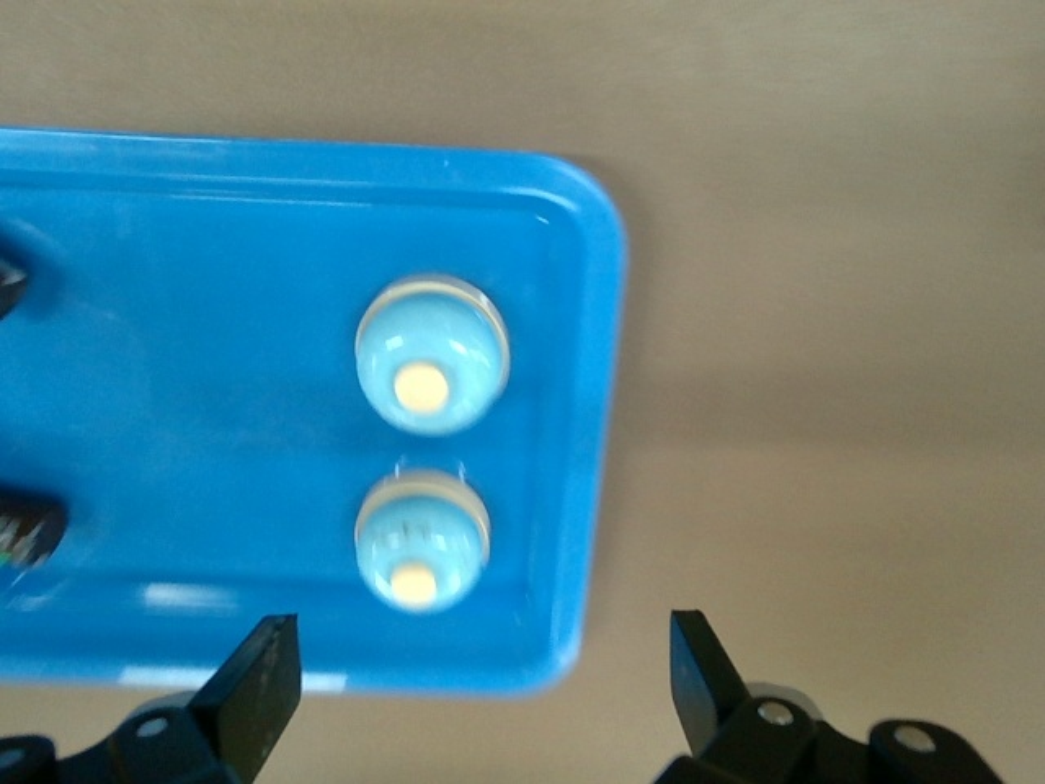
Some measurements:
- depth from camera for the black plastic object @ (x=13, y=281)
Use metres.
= 0.252
